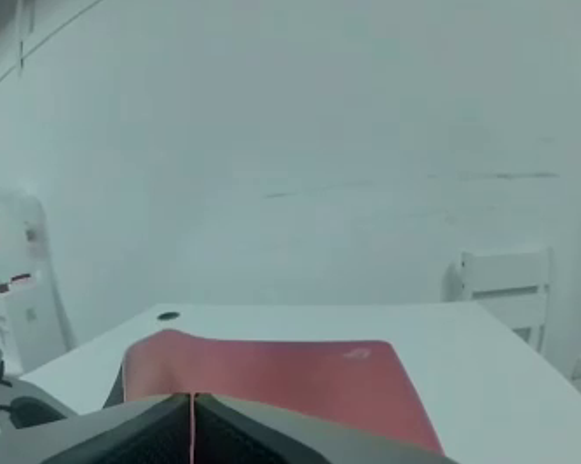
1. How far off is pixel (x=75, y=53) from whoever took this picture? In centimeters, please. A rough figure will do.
Roughly 82 cm
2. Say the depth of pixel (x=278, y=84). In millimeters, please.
Roughly 804 mm
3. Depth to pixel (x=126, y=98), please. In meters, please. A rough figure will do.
Roughly 0.82 m
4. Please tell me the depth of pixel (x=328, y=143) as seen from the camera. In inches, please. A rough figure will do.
Roughly 32 in
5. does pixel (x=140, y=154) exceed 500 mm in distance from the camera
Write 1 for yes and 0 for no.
1
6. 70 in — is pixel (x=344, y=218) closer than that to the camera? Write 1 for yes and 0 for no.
1
